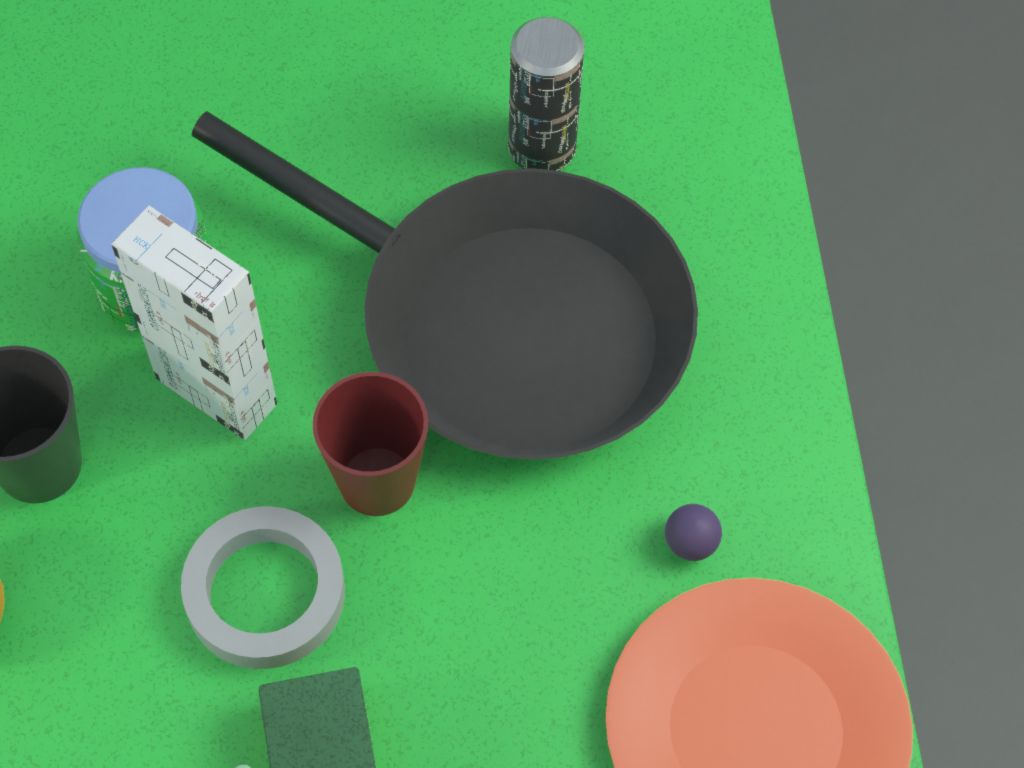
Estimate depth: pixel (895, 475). ~7 feet
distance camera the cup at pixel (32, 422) ~4 feet
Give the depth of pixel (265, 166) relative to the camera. ~5 feet
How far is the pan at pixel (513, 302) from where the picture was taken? ~5 feet
